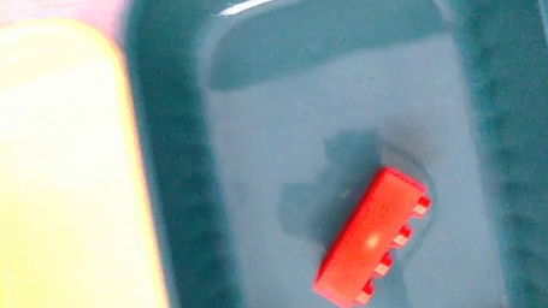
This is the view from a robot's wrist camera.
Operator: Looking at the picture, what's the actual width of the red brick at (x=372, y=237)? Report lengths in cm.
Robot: about 2.3 centimetres
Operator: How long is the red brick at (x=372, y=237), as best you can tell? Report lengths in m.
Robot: about 0.067 metres
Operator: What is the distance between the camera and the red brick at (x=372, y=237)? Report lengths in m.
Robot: about 0.210 metres
